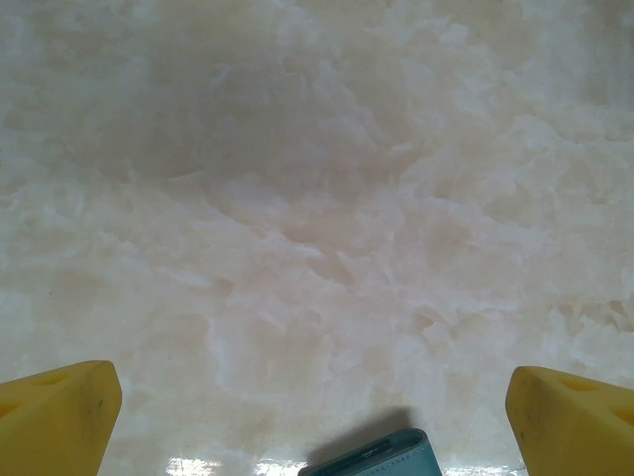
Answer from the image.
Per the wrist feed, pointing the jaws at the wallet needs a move down.
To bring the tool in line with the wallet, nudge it right.
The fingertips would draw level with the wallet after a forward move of 68mm.
